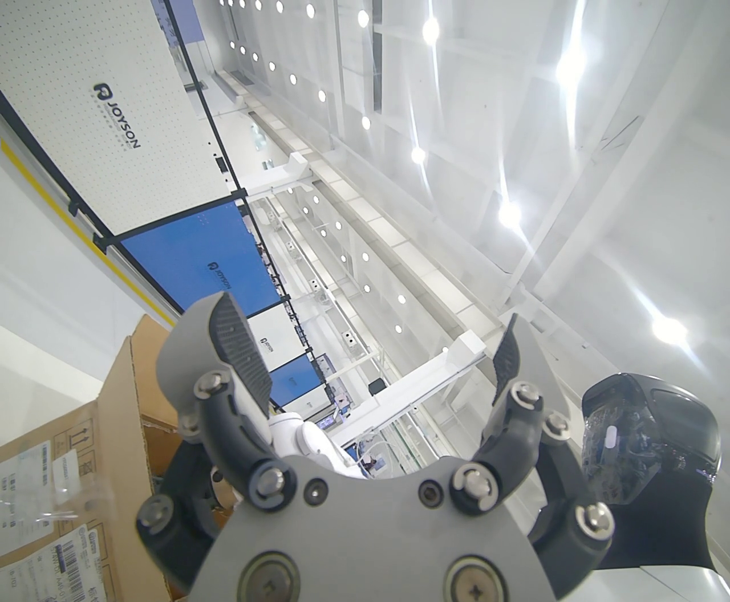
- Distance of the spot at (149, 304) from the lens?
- 228 centimetres.
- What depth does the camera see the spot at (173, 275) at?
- 237 centimetres.
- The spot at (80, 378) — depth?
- 48 centimetres.
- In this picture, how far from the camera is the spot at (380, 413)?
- 577 centimetres.
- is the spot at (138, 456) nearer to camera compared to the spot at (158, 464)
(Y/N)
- Y.
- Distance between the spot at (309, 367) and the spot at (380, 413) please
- 214 centimetres.
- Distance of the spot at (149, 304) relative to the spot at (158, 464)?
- 239 centimetres.
